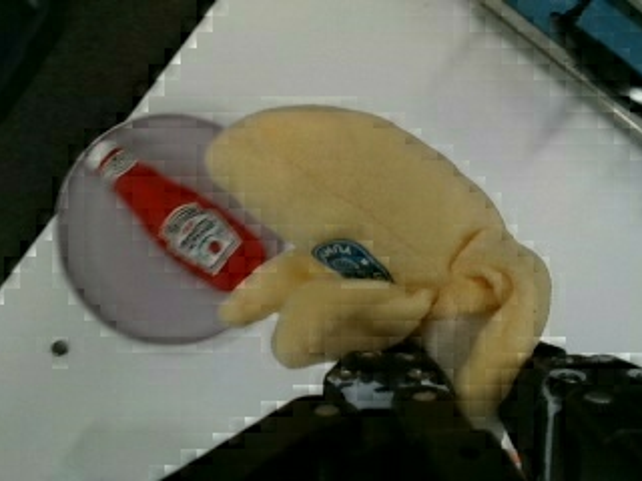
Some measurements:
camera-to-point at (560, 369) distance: 0.13 meters
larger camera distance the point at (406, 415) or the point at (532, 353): the point at (532, 353)
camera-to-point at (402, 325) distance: 0.15 meters
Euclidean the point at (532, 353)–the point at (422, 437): 0.06 meters
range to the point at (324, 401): 0.11 meters
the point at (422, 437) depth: 0.09 meters
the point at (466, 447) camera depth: 0.09 meters
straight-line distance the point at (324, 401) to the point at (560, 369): 0.05 meters
